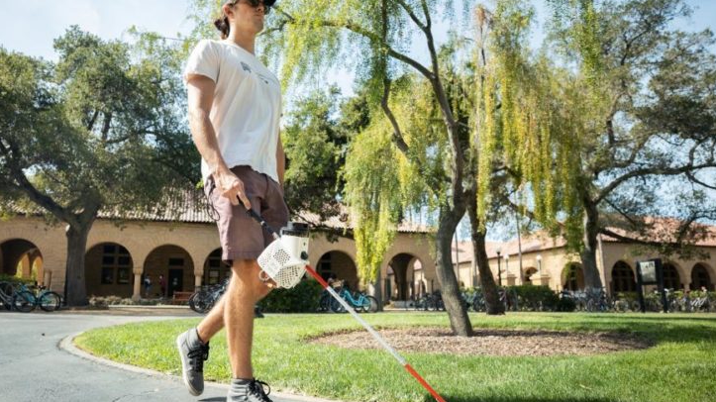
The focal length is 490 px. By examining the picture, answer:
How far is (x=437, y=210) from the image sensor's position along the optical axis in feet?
36.5

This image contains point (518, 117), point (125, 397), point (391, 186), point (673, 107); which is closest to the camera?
point (125, 397)

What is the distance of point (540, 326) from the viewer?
1004 centimetres

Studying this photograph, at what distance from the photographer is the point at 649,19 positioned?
1911 centimetres

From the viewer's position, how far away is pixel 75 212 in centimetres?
2313

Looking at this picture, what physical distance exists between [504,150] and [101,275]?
29189 mm

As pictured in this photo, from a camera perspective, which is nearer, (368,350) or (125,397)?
(125,397)

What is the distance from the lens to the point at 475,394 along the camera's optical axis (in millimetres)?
3218

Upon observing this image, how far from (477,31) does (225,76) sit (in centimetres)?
620

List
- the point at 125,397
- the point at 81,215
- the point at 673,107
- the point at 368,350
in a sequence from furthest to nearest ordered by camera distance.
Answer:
the point at 81,215, the point at 673,107, the point at 368,350, the point at 125,397

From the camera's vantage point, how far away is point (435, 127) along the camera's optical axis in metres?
9.58

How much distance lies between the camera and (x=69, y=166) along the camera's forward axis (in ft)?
60.8

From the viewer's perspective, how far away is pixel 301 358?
186 inches

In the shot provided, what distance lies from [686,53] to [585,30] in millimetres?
16222

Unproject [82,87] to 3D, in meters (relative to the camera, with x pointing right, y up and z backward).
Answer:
(-11.06, 4.55, -20.05)

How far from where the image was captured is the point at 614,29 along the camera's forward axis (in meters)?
18.9

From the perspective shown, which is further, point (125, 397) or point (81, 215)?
point (81, 215)

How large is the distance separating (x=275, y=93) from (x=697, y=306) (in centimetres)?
3419

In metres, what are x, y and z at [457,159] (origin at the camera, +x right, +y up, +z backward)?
(1.58, 0.65, -7.88)

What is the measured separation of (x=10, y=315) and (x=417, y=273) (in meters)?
51.4

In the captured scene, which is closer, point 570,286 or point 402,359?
point 402,359

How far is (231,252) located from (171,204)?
27158mm

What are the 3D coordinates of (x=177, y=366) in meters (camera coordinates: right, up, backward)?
(-1.55, -1.43, -4.25)
